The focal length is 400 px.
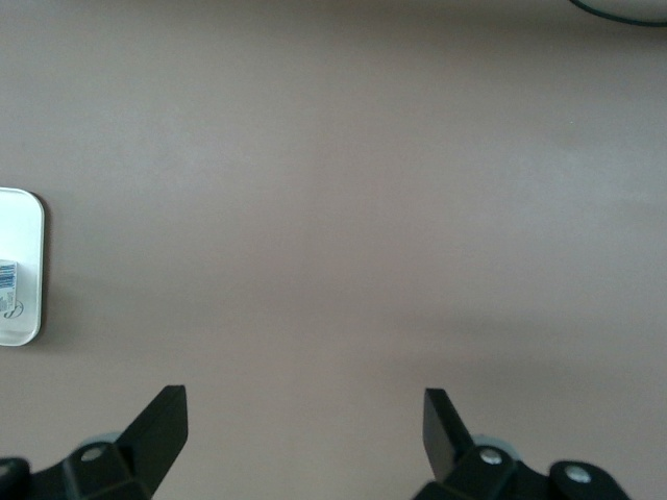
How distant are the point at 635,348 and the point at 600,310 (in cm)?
7.8

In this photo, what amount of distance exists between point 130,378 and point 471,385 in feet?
1.624

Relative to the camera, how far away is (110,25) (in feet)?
1.775

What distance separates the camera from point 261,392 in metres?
0.583

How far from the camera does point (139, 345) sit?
576 mm

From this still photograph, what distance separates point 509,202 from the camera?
56.6 centimetres

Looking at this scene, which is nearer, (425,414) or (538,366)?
(425,414)

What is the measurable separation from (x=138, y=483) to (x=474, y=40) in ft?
2.025

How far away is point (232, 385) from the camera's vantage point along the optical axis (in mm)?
582

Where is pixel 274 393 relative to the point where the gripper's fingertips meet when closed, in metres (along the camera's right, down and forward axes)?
(-0.078, 0.146, 0.420)

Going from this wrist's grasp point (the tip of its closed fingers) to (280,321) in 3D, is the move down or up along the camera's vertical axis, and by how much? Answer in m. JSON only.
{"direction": "down", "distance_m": 0.040}

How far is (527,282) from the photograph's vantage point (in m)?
0.575

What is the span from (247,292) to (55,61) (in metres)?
0.408

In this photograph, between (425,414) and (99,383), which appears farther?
(99,383)

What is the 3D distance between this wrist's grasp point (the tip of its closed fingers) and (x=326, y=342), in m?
0.420

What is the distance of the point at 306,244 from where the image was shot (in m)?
0.567

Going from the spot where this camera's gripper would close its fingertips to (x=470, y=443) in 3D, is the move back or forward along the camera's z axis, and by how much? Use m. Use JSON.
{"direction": "back", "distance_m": 0.049}

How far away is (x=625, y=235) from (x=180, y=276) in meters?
0.636

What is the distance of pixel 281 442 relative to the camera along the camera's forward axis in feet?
1.934

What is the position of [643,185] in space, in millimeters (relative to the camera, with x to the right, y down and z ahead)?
(436, -93, 566)

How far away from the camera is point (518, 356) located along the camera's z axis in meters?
0.583

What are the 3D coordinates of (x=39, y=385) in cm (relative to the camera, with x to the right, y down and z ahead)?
(-43.0, 19.5, 57.8)

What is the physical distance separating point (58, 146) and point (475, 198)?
0.584 metres

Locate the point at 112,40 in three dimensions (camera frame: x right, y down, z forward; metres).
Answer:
(-0.305, -0.288, 0.543)
